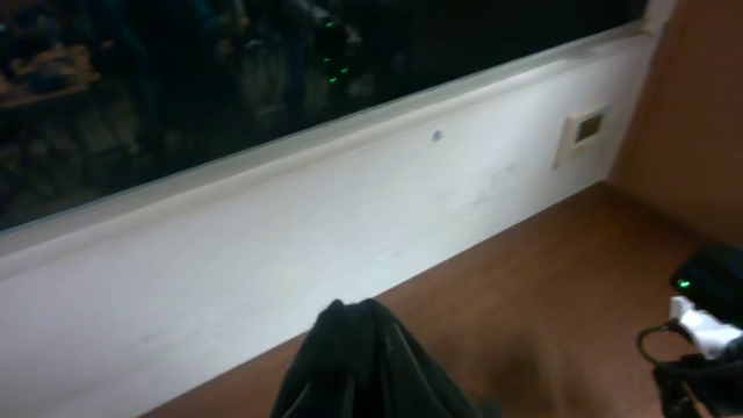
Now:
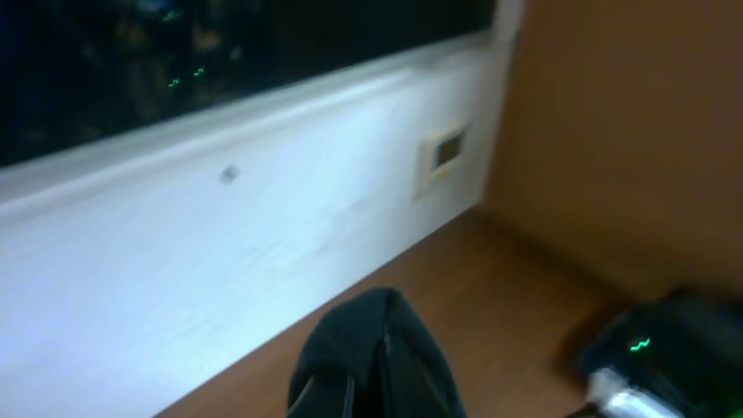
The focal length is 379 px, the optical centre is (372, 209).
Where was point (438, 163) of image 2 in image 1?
[578, 138]
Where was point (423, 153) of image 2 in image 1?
[566, 129]
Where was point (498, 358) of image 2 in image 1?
[623, 302]
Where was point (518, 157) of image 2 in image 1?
[654, 136]
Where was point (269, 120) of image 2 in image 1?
[466, 98]
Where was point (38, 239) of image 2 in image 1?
[336, 169]
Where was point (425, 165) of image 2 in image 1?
[567, 139]
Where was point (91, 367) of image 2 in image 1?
[336, 259]
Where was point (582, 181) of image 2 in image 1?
[721, 159]
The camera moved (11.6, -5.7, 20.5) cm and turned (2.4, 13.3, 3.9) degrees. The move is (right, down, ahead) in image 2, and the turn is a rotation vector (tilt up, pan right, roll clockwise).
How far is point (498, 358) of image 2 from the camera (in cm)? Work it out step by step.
Match in image 1: (623, 302)
Lens distortion: small
Without the rotation = (623, 302) rotated by (-2.4, -13.3, -3.9) degrees = (519, 295)
Disparity in y = 295 - 358 = -63 px
Pixels from centre = 295 - 209 = 86 px
Depth = (focal length · move down - pixels from centre · move ahead) / disparity = (379 · (-5.7) - 86 · 20.5) / (-63) = (-2160.3 - 1763) / (-63) = -3923.3 / (-63) = 62.3 cm
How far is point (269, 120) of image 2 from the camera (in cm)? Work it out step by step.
Match in image 1: (466, 98)
Lens distortion: small
Without the rotation = (466, 98) rotated by (-2.4, -13.3, -3.9) degrees = (369, 115)
Disparity in x = 369 - 269 = 100 px
Pixels from centre = 369 - 372 = -3 px
Depth = (focal length · move right - pixels from centre · move ahead) / disparity = (379 · 11.6 - (-3) · 20.5) / 100 = (4396.4 - (-61.5)) / 100 = 4457.9 / 100 = 44.6 cm
